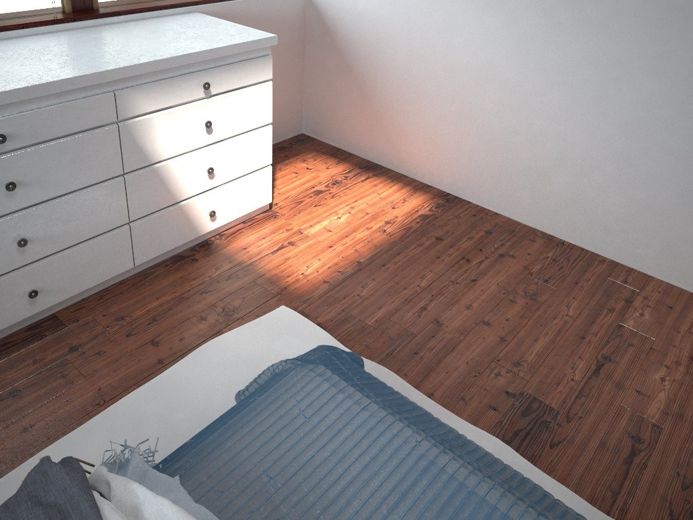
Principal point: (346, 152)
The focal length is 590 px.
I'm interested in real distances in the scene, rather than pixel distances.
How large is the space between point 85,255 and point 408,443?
4.53 ft

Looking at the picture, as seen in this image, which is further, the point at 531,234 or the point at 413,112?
the point at 413,112

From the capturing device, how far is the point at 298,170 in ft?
11.0

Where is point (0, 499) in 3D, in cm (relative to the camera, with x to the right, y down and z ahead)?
(-89, 89, 152)

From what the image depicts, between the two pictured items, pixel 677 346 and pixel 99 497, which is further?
pixel 677 346

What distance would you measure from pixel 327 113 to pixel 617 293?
1.90m

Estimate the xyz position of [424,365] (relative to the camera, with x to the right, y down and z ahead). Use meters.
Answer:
(0.27, 0.74, 2.05)

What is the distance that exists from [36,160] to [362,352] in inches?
50.2

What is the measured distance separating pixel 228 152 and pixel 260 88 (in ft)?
1.02

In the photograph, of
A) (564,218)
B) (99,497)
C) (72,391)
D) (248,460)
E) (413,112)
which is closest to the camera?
(99,497)

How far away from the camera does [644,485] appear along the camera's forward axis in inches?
66.1

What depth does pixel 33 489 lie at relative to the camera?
114cm

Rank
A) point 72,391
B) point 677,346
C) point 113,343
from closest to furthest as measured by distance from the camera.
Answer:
point 72,391, point 113,343, point 677,346

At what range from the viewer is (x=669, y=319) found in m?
2.35

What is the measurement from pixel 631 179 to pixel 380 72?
1386 mm

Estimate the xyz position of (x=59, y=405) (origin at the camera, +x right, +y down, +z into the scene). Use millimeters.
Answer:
(-884, 776, 1816)

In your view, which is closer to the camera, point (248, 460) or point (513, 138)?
point (248, 460)

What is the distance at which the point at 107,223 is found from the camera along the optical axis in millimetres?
2204

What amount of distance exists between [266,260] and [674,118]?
178cm

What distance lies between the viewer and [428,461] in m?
1.37

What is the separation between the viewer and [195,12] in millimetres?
2885

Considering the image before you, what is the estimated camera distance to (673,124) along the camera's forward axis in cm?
237

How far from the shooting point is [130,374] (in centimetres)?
194
